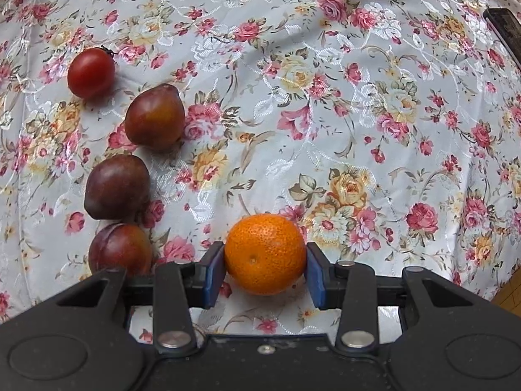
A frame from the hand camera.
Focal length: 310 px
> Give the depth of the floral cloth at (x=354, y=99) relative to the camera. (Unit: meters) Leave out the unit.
0.211
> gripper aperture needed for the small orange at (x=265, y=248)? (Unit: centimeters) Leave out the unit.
3.3
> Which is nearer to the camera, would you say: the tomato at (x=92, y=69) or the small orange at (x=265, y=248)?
small orange
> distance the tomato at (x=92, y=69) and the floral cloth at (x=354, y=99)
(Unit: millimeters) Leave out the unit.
178
